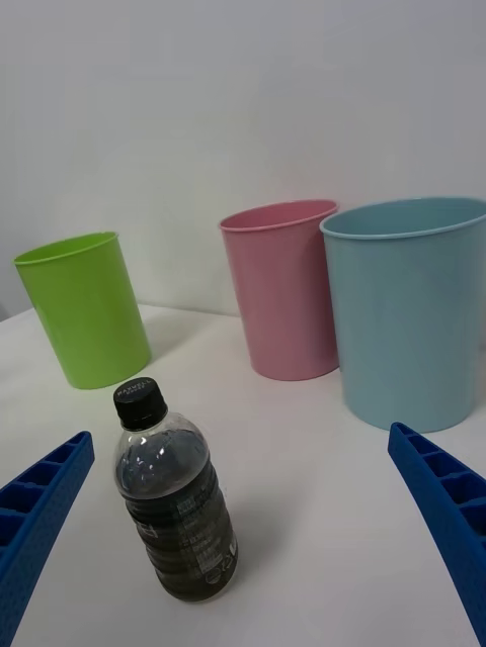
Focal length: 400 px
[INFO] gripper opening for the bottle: 0.06 m
